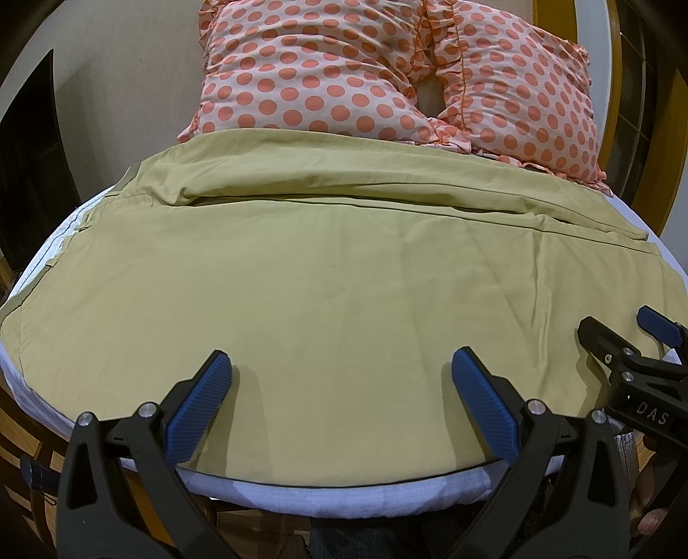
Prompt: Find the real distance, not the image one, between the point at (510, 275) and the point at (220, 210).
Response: Around 23.9cm, point to point.

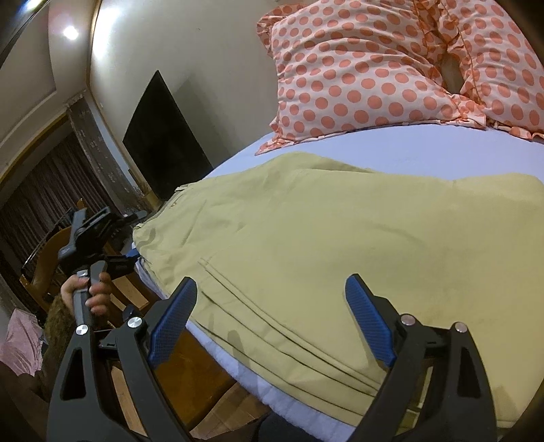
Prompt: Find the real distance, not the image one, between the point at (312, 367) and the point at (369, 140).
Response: Around 34.2cm, point to point.

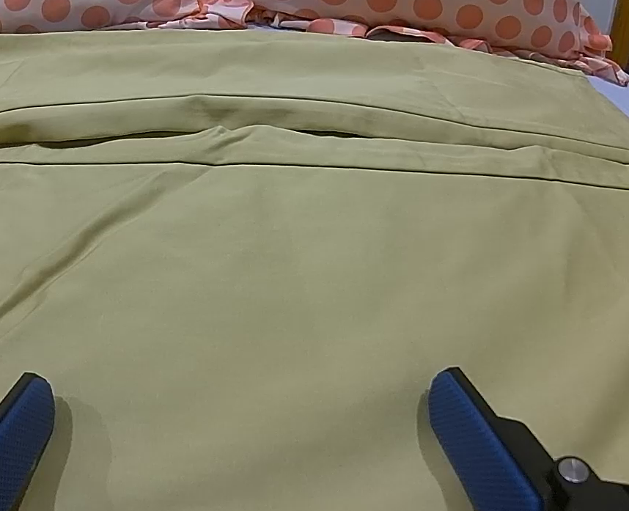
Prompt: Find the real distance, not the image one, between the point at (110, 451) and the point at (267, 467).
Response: Around 4.0cm, point to point.

